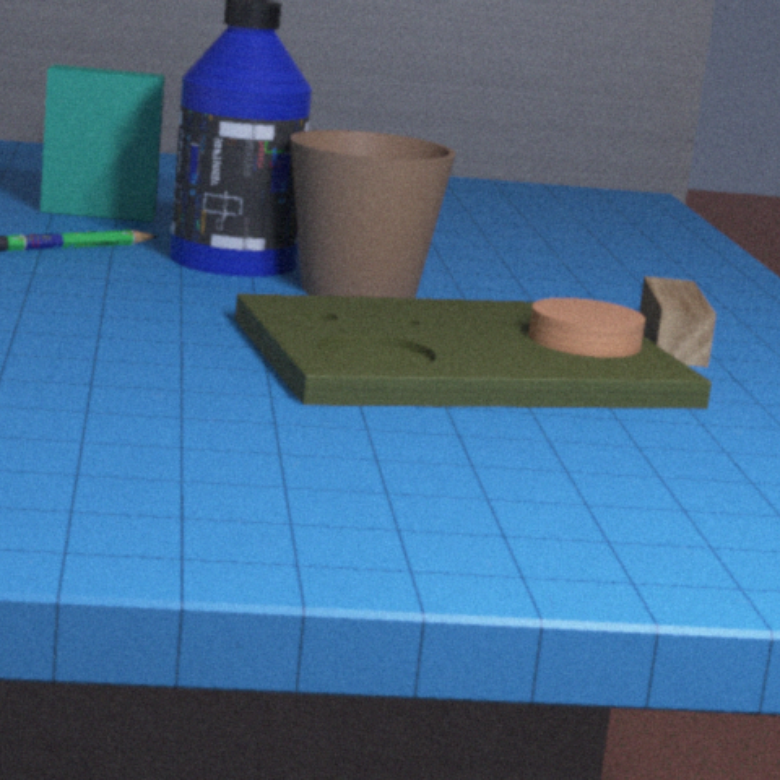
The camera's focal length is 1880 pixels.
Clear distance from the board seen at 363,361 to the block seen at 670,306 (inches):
0.3 inches
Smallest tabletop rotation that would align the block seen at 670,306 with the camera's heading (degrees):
1°
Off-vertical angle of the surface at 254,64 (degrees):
38°
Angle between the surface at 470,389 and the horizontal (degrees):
90°
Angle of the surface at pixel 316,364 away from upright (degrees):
90°
